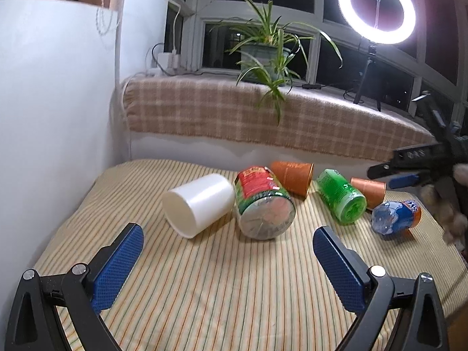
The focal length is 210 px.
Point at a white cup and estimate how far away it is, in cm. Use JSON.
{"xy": [191, 206], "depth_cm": 25.8}
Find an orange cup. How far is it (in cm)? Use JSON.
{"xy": [295, 176], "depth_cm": 38.7}
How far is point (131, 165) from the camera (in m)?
0.468
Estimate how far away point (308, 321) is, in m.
0.179
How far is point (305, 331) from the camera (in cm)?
16.7
